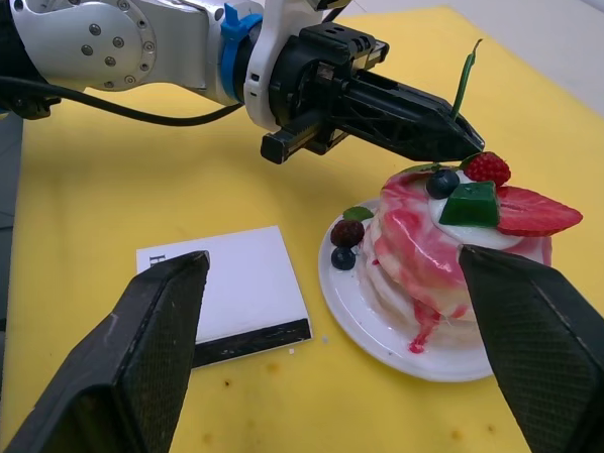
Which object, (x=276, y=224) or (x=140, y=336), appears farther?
(x=276, y=224)

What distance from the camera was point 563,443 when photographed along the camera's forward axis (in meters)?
0.065

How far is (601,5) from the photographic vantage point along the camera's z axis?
0.636m

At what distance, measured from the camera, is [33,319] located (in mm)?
200

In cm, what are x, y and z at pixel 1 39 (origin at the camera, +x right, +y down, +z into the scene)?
(-16.2, -10.1, 20.7)

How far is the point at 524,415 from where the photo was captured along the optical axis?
0.075 metres

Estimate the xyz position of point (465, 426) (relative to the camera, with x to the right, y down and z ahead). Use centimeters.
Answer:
(7.7, 9.4, 18.5)

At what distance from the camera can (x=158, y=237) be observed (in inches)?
9.42

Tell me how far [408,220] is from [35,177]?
0.807 feet

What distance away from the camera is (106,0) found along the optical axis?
0.196 metres

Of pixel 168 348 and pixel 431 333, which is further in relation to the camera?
pixel 431 333

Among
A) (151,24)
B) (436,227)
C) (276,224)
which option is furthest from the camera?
(276,224)

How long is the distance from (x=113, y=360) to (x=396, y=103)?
169 mm

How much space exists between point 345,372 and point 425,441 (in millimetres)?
46

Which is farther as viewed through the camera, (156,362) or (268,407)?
(268,407)

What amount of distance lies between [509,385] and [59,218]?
0.256 m

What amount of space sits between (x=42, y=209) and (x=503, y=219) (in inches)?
10.30

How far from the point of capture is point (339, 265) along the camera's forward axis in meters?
0.218

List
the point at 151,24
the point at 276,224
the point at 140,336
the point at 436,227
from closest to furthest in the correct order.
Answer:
the point at 140,336, the point at 436,227, the point at 151,24, the point at 276,224

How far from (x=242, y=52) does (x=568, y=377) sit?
0.199 m

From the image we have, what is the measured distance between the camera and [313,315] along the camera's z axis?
0.215 m

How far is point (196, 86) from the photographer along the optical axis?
0.759 feet

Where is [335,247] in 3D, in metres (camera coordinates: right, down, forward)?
(0.020, 0.013, 0.231)
